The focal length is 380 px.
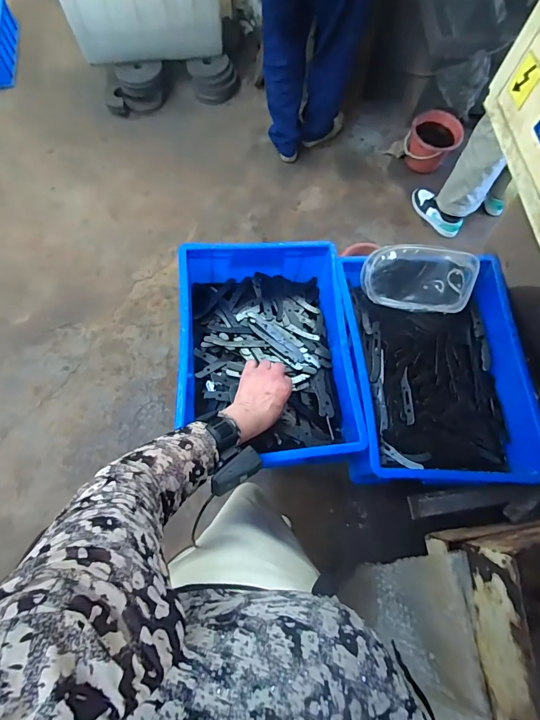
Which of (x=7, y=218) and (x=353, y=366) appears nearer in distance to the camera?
(x=353, y=366)

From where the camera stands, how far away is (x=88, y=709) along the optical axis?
15.2 cm

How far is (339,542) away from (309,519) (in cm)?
12.7

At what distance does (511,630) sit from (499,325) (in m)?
0.47

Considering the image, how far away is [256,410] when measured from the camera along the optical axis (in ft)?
1.77

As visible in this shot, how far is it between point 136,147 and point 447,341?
175.4cm

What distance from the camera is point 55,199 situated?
1576mm

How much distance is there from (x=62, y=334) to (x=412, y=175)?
1.64m

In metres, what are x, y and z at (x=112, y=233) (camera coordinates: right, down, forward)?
(-0.658, -0.525, 1.580)

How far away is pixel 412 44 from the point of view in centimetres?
167.2

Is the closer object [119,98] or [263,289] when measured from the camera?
[263,289]

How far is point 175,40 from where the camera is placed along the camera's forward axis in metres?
1.64

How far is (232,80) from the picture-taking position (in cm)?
181.3

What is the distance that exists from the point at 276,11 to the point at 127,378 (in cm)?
134.4

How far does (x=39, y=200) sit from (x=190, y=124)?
31.47 inches

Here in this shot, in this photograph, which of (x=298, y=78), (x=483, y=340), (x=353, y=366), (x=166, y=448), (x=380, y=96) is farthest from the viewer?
(x=380, y=96)

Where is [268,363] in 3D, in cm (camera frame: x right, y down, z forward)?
(-0.3, 0.6, 62.2)

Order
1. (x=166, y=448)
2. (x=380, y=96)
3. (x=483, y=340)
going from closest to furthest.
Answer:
(x=166, y=448) → (x=483, y=340) → (x=380, y=96)

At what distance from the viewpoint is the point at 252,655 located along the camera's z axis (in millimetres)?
233

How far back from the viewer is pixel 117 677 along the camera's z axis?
165mm

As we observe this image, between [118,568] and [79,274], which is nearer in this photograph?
[118,568]

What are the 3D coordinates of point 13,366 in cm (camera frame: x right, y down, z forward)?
(-95.4, 2.2, 141.2)

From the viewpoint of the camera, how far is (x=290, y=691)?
0.737ft
